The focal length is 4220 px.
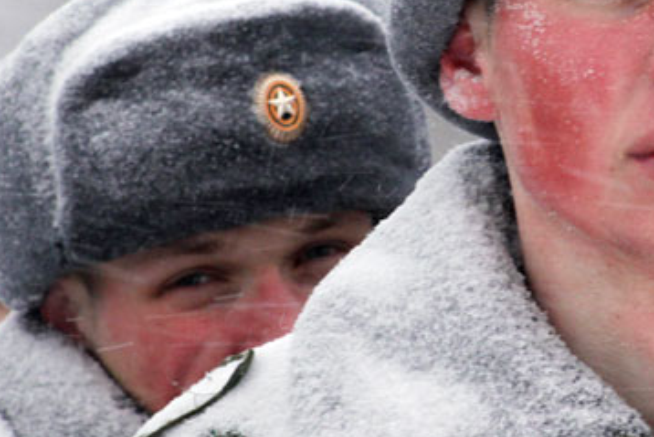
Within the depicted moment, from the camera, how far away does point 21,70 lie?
8.08 meters

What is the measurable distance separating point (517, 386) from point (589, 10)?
1.83 ft

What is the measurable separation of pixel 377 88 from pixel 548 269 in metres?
2.44

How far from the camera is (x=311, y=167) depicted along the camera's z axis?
26.0ft

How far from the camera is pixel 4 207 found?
7.99m

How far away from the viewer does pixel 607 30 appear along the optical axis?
216 inches

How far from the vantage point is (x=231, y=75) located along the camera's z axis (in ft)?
25.7

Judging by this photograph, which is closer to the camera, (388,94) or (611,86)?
(611,86)

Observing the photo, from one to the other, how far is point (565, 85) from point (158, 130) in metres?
2.26

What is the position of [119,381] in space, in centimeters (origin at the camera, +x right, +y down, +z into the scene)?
(-39, 30, 787)

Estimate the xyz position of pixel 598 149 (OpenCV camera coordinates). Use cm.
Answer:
(35, -9, 549)

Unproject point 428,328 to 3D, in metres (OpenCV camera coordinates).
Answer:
(0.13, 0.14, 5.46)

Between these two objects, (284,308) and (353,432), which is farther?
(284,308)

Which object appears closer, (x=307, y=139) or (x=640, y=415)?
(x=640, y=415)

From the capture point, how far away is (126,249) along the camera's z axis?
7838mm

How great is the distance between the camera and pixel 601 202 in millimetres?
5484

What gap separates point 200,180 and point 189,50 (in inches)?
9.6

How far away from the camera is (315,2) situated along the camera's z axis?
26.2 feet

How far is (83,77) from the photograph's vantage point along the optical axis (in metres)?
7.73

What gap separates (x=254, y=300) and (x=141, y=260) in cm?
25

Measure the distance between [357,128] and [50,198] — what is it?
621 mm
